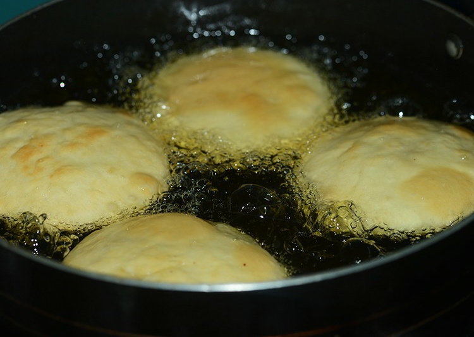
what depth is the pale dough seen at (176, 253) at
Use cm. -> approx. 41.6 cm
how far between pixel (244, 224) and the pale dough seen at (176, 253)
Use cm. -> approx. 5.6 cm
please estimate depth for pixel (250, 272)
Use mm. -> approx. 417 mm
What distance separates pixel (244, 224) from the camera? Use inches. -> approx. 18.2 in
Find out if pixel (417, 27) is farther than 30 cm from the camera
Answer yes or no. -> yes
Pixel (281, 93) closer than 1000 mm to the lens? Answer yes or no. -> yes
